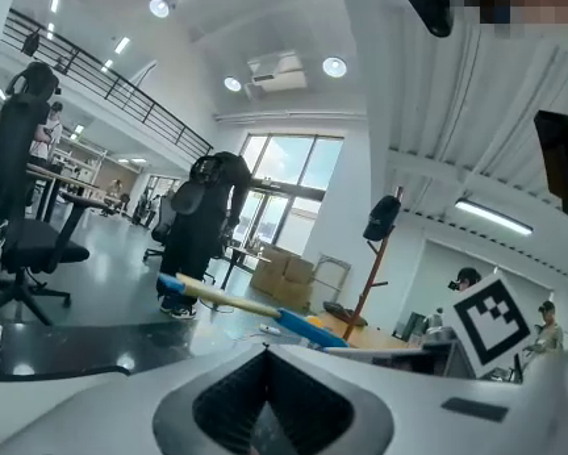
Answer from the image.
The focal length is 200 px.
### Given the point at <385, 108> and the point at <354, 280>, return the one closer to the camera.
point at <385, 108>

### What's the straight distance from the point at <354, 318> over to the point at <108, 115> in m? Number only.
6.62

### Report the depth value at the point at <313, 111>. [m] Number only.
4.87

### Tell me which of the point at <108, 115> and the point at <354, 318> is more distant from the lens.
point at <108, 115>

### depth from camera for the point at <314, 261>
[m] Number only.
4.40

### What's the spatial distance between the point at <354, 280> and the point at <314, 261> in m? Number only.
0.96

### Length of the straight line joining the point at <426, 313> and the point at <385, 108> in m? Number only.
3.78

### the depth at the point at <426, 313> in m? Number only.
3.36

